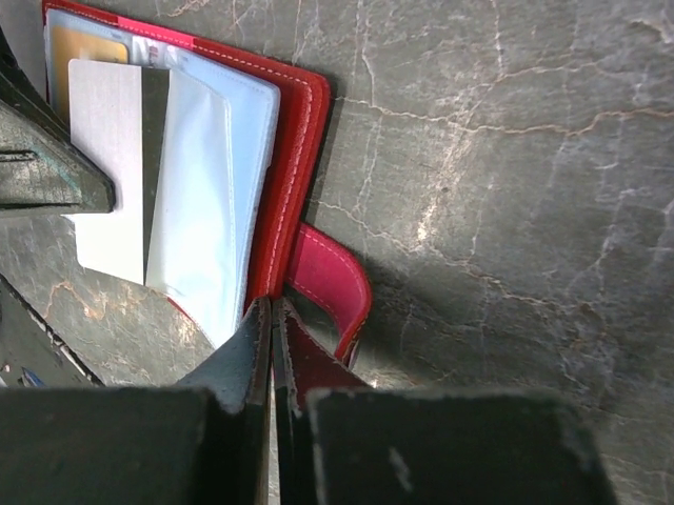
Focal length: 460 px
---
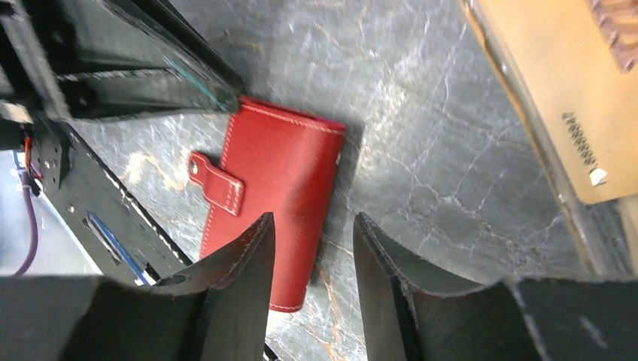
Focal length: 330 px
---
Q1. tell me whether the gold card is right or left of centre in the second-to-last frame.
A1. Left.

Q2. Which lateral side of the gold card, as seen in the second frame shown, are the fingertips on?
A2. Left.

